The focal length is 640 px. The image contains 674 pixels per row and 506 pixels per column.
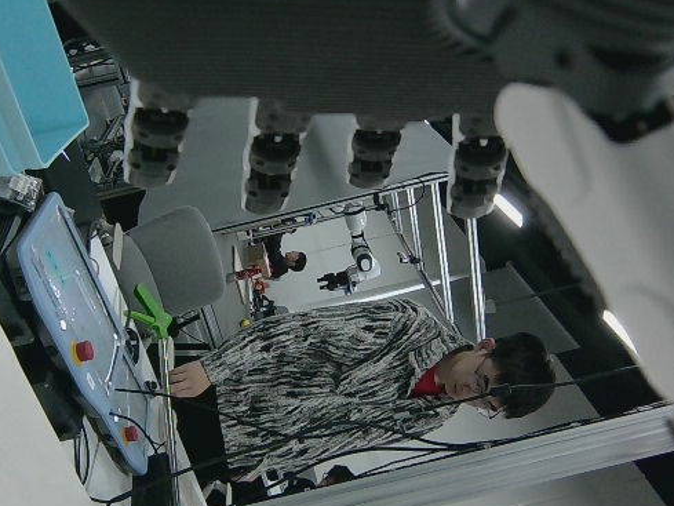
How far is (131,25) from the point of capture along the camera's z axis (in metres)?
0.080

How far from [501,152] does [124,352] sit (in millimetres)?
1027

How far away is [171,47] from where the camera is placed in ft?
0.275

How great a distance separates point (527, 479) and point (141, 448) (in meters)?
0.726

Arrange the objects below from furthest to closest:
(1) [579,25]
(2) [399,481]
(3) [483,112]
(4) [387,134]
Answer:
(2) [399,481]
(4) [387,134]
(3) [483,112]
(1) [579,25]

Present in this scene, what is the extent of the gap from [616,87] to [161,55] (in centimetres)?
5.6

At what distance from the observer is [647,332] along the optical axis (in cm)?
8.2

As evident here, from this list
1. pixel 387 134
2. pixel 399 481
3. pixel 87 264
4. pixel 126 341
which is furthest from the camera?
pixel 126 341

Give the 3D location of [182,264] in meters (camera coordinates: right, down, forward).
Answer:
(-0.548, 0.039, 2.242)

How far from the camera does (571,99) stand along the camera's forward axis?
7.5cm

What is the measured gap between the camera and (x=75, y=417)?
908 millimetres

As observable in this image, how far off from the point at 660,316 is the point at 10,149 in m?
0.686

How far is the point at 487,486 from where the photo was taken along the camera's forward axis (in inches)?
34.17

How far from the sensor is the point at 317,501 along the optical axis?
875mm

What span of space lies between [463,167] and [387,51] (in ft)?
0.413

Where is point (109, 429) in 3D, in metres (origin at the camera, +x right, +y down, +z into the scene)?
(-0.404, 0.314, 1.109)

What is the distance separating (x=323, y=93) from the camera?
92 mm

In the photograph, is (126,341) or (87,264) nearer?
(87,264)

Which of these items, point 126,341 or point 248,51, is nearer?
point 248,51

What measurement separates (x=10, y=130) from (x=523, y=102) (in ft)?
2.188

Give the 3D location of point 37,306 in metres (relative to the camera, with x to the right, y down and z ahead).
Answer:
(-0.390, 0.070, 0.815)

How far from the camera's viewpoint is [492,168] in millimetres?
204

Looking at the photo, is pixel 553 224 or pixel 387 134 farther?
pixel 387 134
